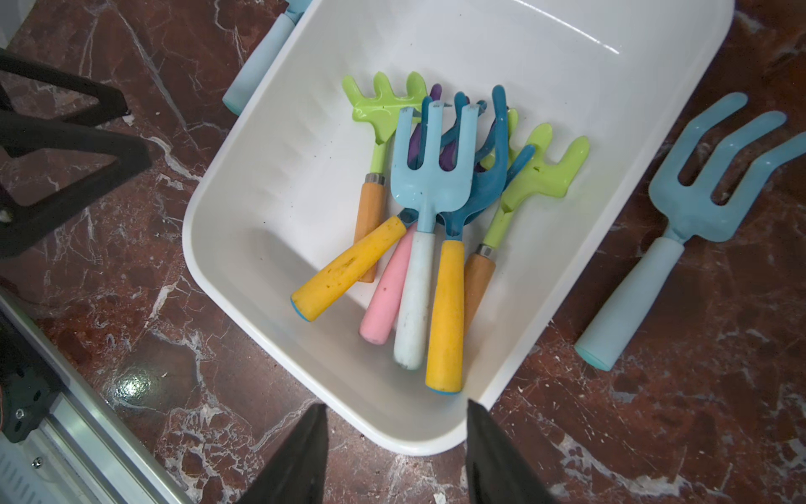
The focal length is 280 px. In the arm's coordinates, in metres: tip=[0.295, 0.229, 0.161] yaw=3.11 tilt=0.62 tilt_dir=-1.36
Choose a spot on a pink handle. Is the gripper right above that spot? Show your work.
Pink handle: pixel (384, 305)
Going straight down, the gripper lands at: (422, 347)
Offset right in the image ≈ -0.030 m
Offset up in the image ≈ 0.029 m
Image right, in the arm's axes = (cos(yaw), sin(yaw)) = (cos(3.11), sin(3.11)) = (-1.000, 0.032)
Image up, in the arm's axes = (-sin(yaw), cos(yaw)) = (-0.032, -1.000)
Move = offset right × image right + offset up × image up = -0.030 × (-1.000, 0.032) + 0.029 × (-0.032, -1.000) = (0.029, -0.030) m
New position = tip + move = (0.295, 0.229) + (0.029, -0.030) = (0.324, 0.199) m
Length of the move = √(0.029² + (-0.030)²) = 0.042 m
Lined up (within 0.02 m)? 0.042 ≥ 0.02, so no
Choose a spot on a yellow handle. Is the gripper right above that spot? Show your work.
Yellow handle: pixel (317, 295)
Going straight down, the gripper lands at: (422, 347)
Offset right in the image ≈ -0.075 m
Offset up in the image ≈ 0.037 m
Image right, in the arm's axes = (cos(yaw), sin(yaw)) = (cos(3.11), sin(3.11)) = (-1.000, 0.032)
Image up, in the arm's axes = (-sin(yaw), cos(yaw)) = (-0.032, -1.000)
Move = offset right × image right + offset up × image up = -0.075 × (-1.000, 0.032) + 0.037 × (-0.032, -1.000) = (0.074, -0.039) m
New position = tip + move = (0.295, 0.229) + (0.074, -0.039) = (0.369, 0.190) m
Length of the move = √(0.074² + (-0.039)²) = 0.084 m
Lined up (within 0.02 m)? 0.084 ≥ 0.02, so no
